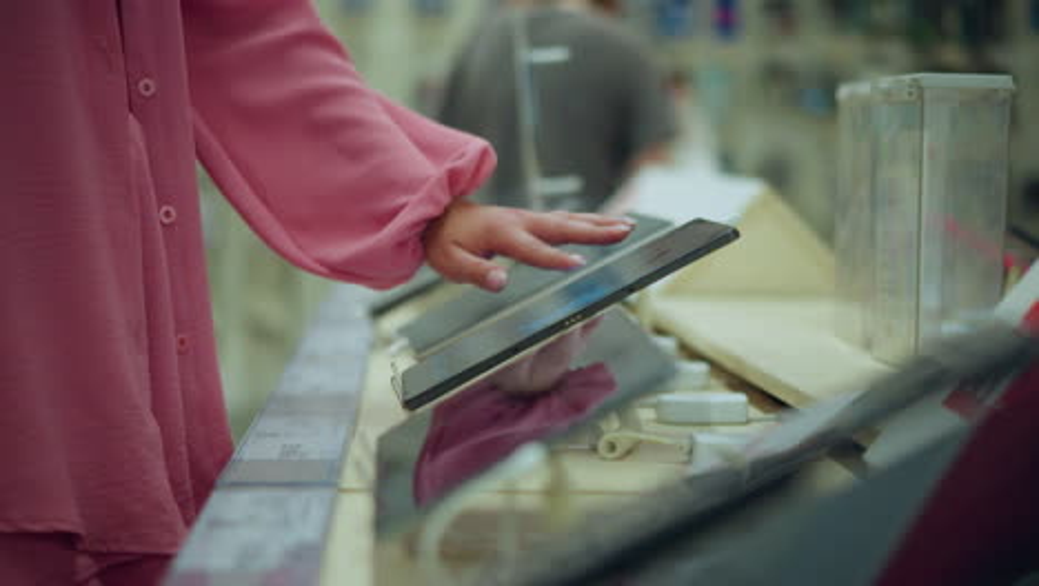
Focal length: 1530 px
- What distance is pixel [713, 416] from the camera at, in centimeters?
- Roughly 119 centimeters.
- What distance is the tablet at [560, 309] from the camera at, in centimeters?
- Roughly 109 centimeters.
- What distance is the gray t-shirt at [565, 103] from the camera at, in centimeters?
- Roughly 251 centimeters.
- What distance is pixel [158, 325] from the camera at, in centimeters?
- Roughly 119 centimeters.
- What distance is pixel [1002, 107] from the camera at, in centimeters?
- Roughly 127 centimeters.
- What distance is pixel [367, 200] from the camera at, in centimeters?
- Roughly 127 centimeters.
